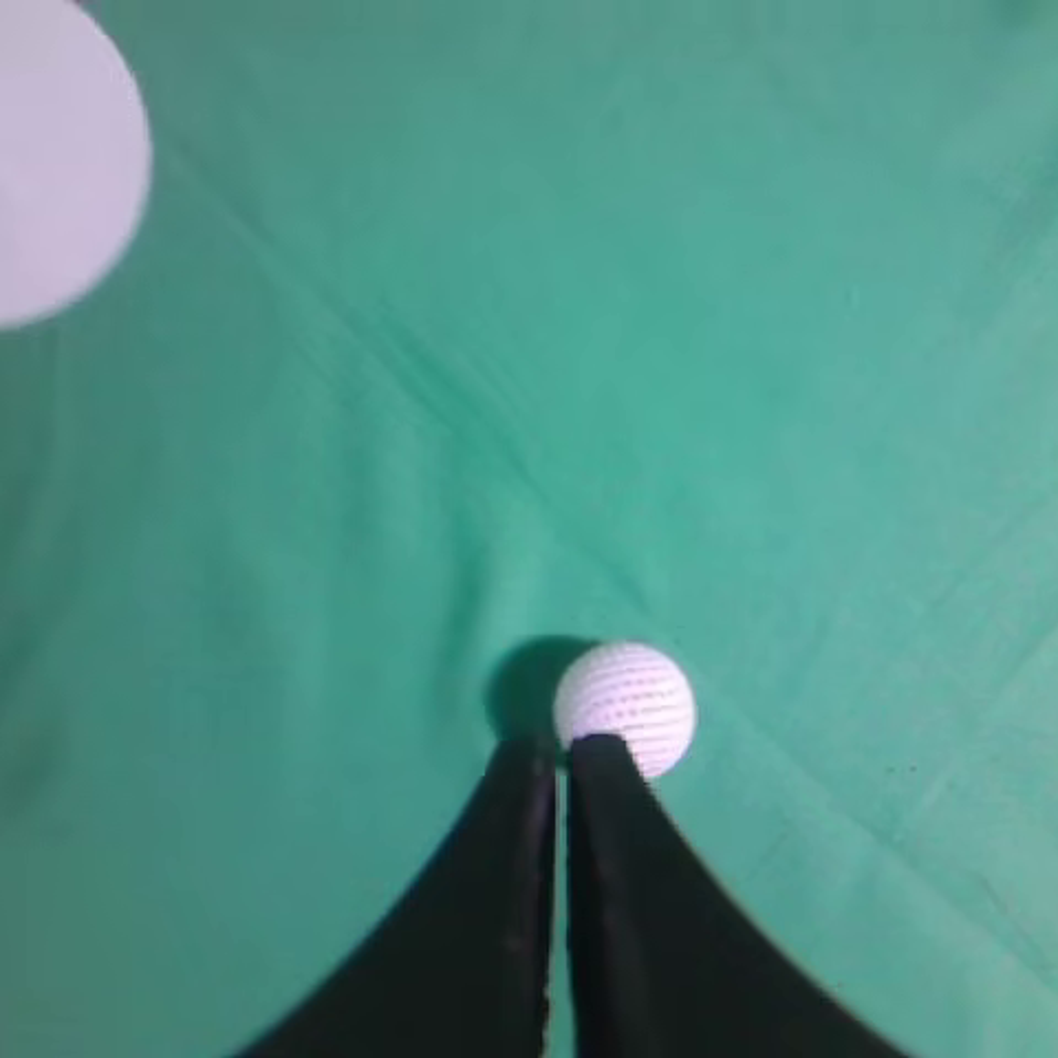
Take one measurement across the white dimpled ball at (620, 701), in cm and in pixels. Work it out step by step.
Physical size ≈ 4.0 cm
Endpoints: (563, 680), (693, 729)
Size in the image = √((693 − 563)² + (729 − 680)²) = 139 px
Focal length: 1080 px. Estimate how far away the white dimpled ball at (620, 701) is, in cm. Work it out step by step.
Distance from the camera = focal length × physical size ÷ size in the image = 1080 × 4.0 ÷ 139 = 31.1 cm
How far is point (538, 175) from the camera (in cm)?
37.0
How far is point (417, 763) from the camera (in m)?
0.341
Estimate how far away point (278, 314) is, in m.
0.368
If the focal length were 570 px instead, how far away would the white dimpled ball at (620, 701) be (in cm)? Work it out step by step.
Distance from the camera = focal length × physical size ÷ size in the image = 570 × 4.0 ÷ 139 = 16.4 cm
